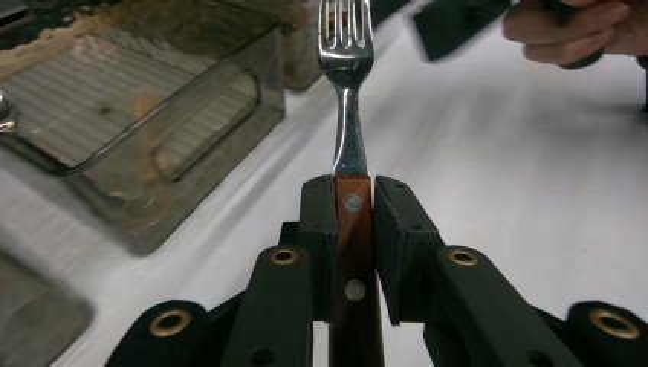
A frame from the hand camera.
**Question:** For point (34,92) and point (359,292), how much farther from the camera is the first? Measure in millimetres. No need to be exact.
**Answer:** 195mm

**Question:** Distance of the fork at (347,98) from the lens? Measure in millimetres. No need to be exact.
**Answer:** 115mm

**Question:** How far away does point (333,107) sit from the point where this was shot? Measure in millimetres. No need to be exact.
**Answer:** 276mm

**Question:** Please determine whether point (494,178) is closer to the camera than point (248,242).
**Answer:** Nope

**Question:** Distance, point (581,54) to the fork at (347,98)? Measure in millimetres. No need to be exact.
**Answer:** 188mm

